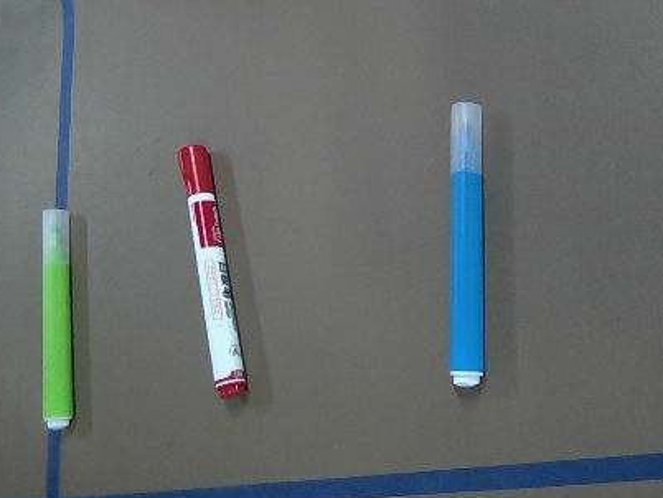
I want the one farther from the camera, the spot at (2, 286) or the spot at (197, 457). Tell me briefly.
It's the spot at (2, 286).

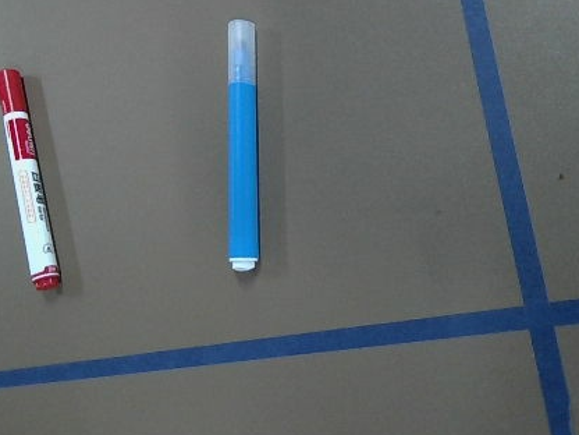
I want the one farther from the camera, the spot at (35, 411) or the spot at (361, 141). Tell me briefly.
It's the spot at (35, 411).

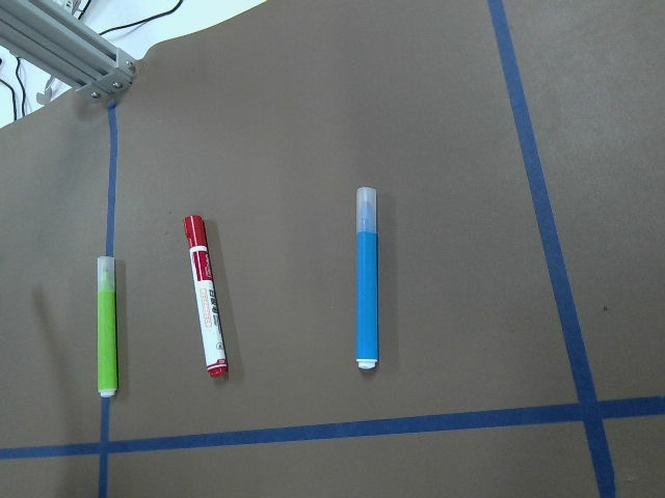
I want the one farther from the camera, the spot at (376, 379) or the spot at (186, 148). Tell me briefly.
It's the spot at (186, 148).

